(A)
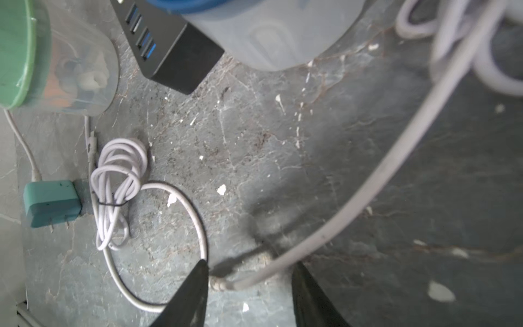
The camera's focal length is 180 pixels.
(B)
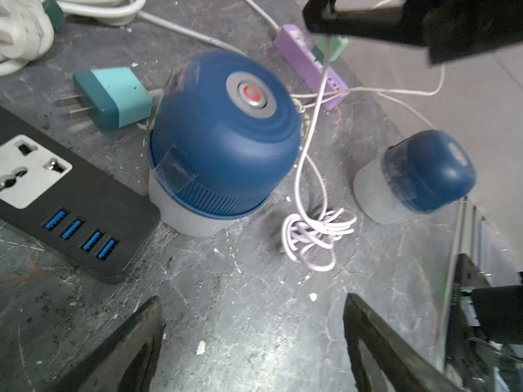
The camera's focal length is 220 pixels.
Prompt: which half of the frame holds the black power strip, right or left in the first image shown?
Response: left

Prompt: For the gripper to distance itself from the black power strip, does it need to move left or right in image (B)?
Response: right

